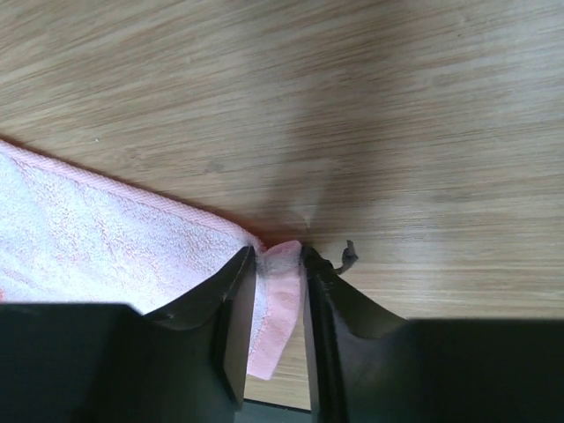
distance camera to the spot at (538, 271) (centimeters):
12.2
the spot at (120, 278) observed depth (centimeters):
19.4
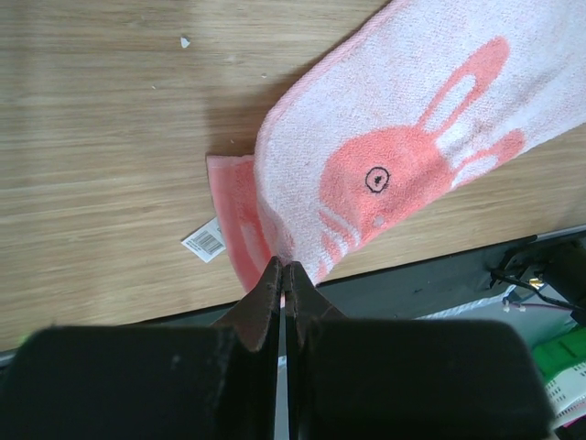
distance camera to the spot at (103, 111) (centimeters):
18.3
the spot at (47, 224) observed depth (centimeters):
21.1
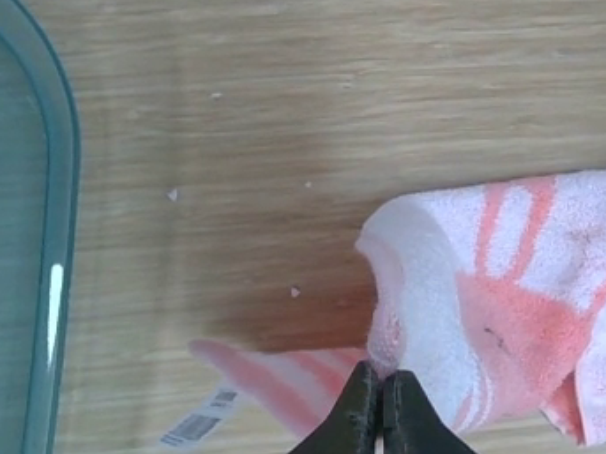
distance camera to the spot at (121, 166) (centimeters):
35.5
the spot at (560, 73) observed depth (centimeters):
34.7
